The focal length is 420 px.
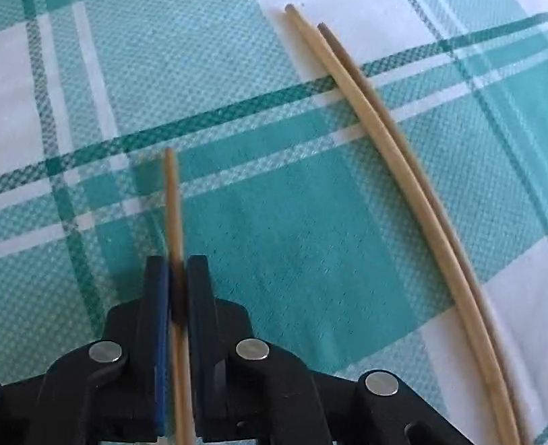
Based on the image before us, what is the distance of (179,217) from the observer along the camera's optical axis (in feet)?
0.426

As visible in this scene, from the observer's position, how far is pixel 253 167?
0.461 feet

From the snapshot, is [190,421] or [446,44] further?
[446,44]

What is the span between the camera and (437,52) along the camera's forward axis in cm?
17.1

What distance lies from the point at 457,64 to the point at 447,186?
0.063 m

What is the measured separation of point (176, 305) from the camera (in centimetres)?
11.7

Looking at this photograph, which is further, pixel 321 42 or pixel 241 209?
pixel 321 42

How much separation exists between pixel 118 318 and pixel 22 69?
11.2 cm

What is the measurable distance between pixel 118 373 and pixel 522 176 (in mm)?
173

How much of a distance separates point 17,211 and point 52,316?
39mm

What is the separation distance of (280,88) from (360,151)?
3.8cm

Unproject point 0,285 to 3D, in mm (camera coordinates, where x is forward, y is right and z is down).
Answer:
(114, -87, 24)

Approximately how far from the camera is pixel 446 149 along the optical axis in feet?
0.516

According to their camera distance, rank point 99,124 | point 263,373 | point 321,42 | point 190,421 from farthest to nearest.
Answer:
point 321,42
point 99,124
point 190,421
point 263,373

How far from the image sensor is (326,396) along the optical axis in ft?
0.265

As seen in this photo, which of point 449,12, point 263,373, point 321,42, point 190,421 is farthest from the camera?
point 449,12

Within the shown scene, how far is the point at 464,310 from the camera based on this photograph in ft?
0.459

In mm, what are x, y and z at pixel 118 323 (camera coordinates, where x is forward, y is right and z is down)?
(91, -35, 25)

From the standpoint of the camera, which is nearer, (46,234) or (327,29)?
(46,234)

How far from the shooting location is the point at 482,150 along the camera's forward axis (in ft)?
0.527

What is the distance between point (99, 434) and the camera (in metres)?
0.066

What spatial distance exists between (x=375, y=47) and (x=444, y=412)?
146mm

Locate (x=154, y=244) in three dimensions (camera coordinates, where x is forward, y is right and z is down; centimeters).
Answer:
(12.8, -3.7, 0.7)
